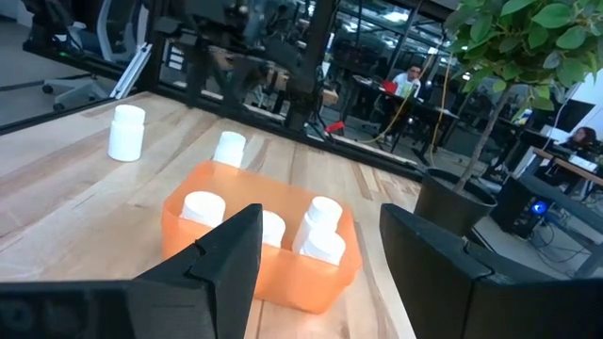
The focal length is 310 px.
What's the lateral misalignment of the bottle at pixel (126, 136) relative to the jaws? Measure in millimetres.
The arm's lateral step to align the jaws with the bottle at pixel (126, 136) is 242 millimetres to the left.
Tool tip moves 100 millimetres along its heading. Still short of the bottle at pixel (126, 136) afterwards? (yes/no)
yes
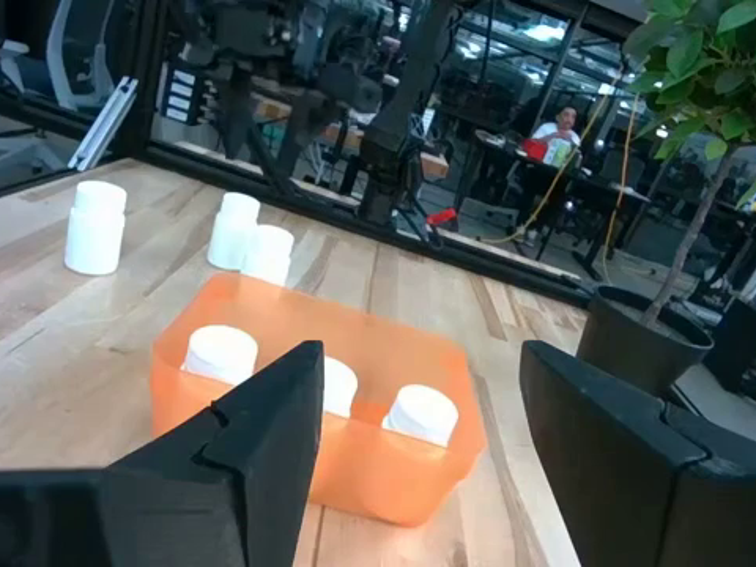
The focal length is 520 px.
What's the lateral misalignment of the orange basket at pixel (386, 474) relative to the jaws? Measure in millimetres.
The arm's lateral step to align the jaws with the orange basket is 11 millimetres to the left.
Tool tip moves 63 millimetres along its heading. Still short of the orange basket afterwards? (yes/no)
yes
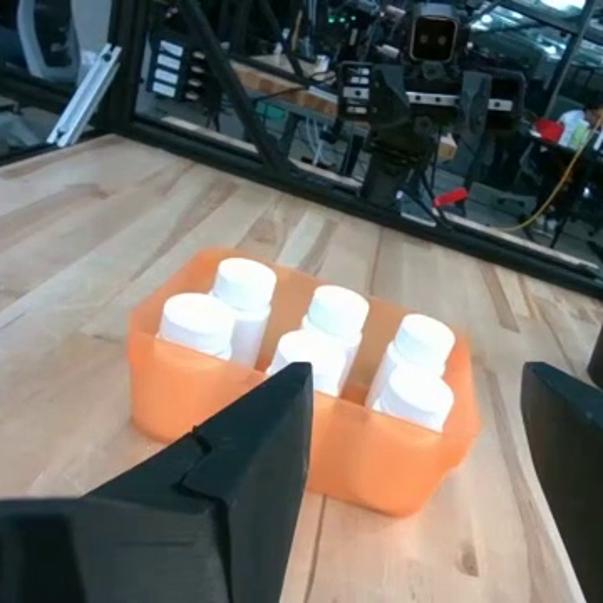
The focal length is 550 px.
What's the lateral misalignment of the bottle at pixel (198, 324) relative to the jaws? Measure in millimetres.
The arm's lateral step to align the jaws with the bottle at pixel (198, 324) is 97 millimetres to the left.
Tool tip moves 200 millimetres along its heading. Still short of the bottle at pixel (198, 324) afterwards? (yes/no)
no
